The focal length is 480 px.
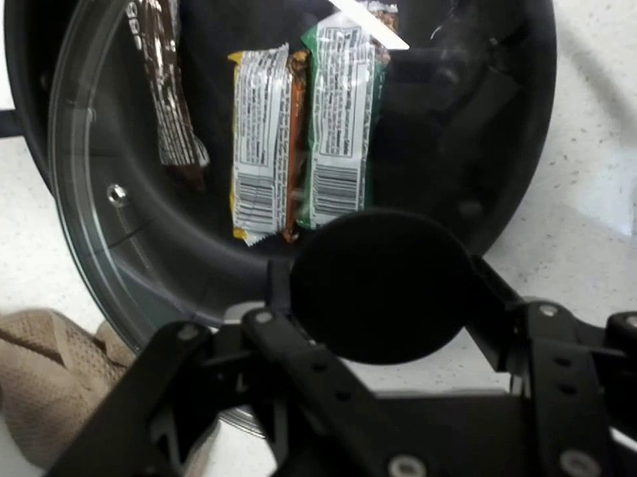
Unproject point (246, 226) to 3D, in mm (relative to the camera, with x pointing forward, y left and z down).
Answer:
(308, 46, -8)

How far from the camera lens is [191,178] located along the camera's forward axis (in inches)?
11.72

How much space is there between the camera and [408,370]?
0.37m

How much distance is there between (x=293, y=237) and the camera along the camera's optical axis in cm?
31.4

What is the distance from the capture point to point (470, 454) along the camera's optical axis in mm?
82

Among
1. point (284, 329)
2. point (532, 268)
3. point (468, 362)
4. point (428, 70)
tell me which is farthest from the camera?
point (468, 362)

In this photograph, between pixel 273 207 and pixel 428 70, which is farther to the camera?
pixel 273 207

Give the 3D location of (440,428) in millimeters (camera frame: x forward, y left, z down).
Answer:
(87, -21, 34)

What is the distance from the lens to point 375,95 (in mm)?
262

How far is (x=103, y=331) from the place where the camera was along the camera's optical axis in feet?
1.31

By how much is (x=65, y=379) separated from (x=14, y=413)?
0.182 feet

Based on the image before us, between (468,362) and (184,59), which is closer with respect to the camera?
(184,59)

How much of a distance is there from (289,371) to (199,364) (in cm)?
2.7

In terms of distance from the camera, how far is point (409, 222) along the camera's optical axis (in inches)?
5.97

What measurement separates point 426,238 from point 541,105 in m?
0.11

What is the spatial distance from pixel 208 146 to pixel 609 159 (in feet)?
0.78

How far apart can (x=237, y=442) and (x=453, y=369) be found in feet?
0.68

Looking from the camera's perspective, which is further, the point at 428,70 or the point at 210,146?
the point at 210,146

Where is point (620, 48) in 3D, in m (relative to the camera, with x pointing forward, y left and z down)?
(0.258, -0.154, -0.098)

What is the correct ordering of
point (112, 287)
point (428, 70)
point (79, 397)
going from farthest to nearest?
1. point (79, 397)
2. point (428, 70)
3. point (112, 287)

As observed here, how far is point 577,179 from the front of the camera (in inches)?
11.38

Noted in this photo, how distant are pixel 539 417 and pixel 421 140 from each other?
22.8 cm

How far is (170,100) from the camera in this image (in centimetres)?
27.5
